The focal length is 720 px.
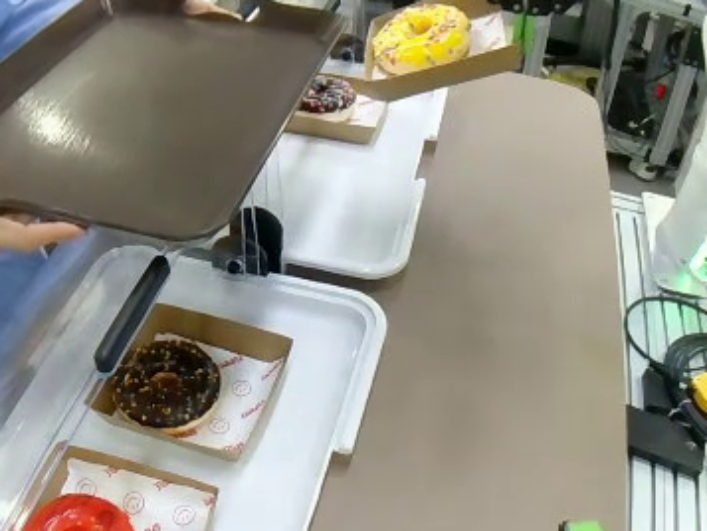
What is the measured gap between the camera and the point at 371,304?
2.237 feet

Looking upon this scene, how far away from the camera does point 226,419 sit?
0.590 metres

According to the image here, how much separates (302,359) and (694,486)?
0.492 meters

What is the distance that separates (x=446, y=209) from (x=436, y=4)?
0.858 ft

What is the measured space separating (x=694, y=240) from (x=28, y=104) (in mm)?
897

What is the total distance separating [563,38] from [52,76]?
2900mm

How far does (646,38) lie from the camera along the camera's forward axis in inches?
119.17

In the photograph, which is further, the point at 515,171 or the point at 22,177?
the point at 515,171

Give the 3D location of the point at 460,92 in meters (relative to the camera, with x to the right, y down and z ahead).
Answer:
(0.163, -0.263, 1.062)

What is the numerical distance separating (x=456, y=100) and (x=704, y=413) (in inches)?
21.95

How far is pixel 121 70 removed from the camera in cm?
63.2

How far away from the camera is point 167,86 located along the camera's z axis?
61.5 cm

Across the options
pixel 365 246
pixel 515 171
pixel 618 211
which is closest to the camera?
pixel 365 246

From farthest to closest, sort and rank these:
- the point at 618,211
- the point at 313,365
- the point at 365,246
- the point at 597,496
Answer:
1. the point at 618,211
2. the point at 365,246
3. the point at 313,365
4. the point at 597,496

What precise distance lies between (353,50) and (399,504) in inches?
27.80

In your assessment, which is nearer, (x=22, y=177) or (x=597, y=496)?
(x=22, y=177)

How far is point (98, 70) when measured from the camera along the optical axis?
2.060 feet

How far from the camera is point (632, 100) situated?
288.5 cm

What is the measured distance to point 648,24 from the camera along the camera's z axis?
296.1 centimetres

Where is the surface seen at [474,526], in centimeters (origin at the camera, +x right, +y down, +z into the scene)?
(10.0, 20.8, 54.8)

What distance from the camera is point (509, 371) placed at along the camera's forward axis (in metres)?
0.672

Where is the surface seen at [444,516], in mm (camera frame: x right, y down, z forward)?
(76, 200, 553)
